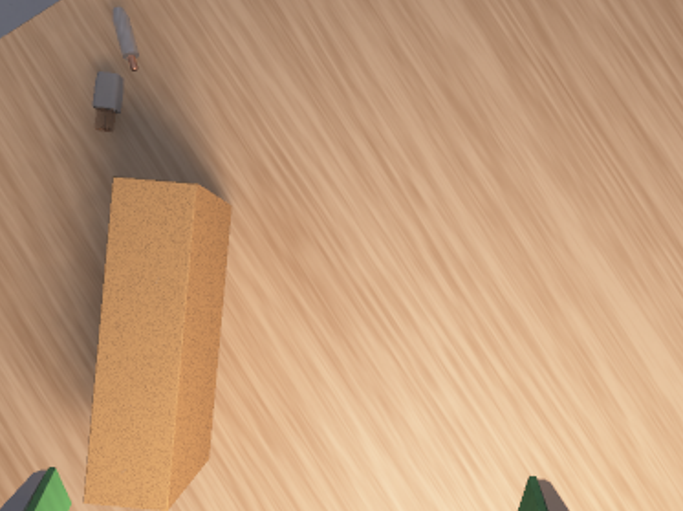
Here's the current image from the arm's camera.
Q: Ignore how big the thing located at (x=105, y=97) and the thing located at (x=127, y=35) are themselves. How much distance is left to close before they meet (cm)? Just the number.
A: 0.8
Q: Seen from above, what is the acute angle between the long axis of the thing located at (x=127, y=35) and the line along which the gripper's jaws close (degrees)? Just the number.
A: 74
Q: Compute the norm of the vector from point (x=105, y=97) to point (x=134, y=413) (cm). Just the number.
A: 23.1
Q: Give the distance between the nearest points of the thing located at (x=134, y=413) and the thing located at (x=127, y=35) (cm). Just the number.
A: 9.8
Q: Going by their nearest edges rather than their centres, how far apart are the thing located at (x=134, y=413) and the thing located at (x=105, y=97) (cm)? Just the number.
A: 6.3
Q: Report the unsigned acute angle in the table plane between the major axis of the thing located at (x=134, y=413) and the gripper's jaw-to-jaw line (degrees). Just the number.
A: 86
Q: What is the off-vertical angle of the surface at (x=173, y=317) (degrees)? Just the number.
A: 89
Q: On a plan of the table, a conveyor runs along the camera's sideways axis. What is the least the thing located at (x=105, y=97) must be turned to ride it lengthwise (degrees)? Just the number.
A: 83
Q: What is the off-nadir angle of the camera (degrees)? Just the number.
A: 3
